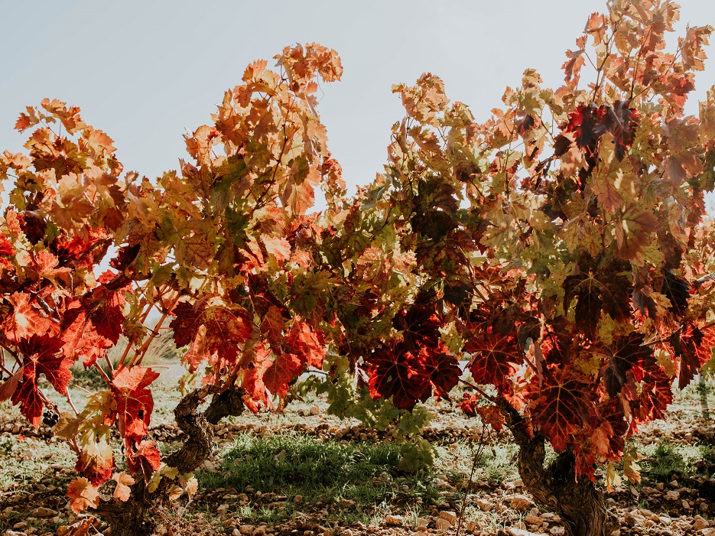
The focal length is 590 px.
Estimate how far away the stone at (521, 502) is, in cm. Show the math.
Endpoints: (506, 500), (533, 505)
Real size ≈ 13.9 cm
Size in pixels = sqrt((533 - 506)^2 + (505 - 500)^2) = 27 px
Distance from the camera = focal length * real size / size in pixels = 590 * 13.9 / 27 = 303.7 cm
